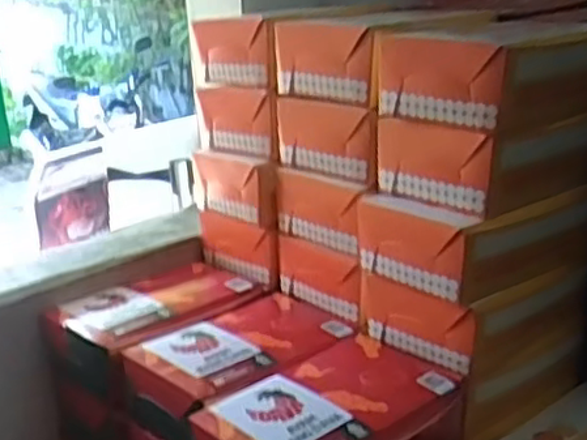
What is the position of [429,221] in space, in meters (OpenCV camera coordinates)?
(0.101, 0.001, 0.590)

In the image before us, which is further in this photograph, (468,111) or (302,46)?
(302,46)

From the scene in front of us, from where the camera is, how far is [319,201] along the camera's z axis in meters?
0.711

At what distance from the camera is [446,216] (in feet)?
1.979

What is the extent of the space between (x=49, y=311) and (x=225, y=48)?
295 millimetres

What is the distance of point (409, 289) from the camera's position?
0.627 metres

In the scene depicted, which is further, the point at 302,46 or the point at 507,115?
the point at 302,46

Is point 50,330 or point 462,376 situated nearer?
point 462,376

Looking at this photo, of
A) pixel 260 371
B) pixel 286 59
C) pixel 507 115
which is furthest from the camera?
pixel 286 59

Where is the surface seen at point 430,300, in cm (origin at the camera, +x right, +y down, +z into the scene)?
(10.6, 6.3, 61.2)

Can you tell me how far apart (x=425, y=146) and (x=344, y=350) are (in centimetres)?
17.7

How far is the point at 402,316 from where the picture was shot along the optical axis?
2.113 ft

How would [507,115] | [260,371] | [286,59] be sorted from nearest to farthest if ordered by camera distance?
[507,115] → [260,371] → [286,59]

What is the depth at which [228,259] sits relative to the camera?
82.5 centimetres

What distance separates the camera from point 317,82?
68.4cm

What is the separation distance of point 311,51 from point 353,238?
16.1 cm

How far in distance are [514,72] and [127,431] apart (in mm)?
429

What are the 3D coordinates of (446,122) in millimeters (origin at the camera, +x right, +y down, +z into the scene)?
(112, -72, 584)

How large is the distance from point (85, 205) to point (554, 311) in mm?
2283

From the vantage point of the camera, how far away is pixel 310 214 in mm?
719

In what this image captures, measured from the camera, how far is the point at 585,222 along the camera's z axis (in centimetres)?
67.1

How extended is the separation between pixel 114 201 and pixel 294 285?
6.306ft

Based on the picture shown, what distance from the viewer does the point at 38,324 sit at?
29.67 inches
